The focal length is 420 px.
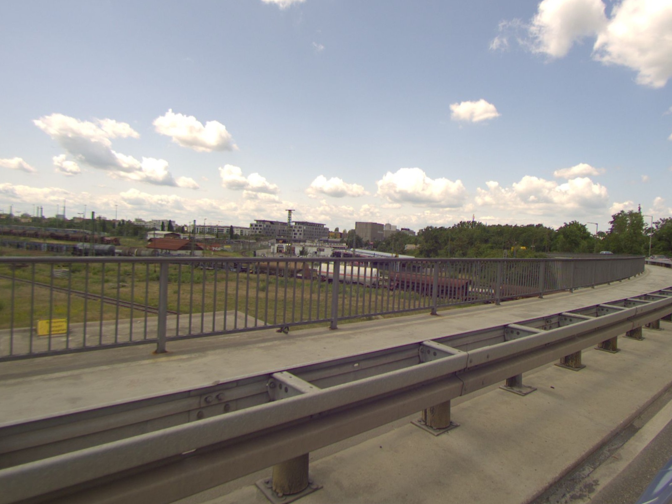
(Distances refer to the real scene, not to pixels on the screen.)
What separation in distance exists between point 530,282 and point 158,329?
37.3 metres

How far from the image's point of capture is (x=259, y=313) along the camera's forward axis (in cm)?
4954

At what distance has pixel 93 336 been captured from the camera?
1438 inches

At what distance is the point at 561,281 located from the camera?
1147cm

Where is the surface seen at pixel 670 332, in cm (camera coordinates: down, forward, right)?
(134, 707, 580)

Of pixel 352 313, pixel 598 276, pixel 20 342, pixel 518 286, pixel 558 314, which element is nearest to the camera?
pixel 558 314

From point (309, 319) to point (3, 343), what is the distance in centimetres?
2688

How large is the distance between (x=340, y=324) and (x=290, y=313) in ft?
27.1

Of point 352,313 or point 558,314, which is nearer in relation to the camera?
point 558,314

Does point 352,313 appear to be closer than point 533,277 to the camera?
No

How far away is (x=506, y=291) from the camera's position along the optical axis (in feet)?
30.1

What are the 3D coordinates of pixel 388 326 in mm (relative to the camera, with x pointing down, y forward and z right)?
(7933, 46276, 5835)

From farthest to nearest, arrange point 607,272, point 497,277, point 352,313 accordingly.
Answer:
1. point 352,313
2. point 607,272
3. point 497,277

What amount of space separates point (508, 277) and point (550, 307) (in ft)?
3.42

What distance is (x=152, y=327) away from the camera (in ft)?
132

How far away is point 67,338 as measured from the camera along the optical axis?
3569 centimetres

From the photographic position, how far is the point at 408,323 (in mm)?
48289

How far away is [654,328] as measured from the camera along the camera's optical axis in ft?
24.1

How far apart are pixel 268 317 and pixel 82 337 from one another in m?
17.8

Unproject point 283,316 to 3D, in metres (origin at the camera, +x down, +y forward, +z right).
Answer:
(7.10, 47.86, -5.91)

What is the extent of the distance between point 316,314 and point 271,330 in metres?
9.02

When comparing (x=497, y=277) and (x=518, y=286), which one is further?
(x=518, y=286)

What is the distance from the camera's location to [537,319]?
7.46 m
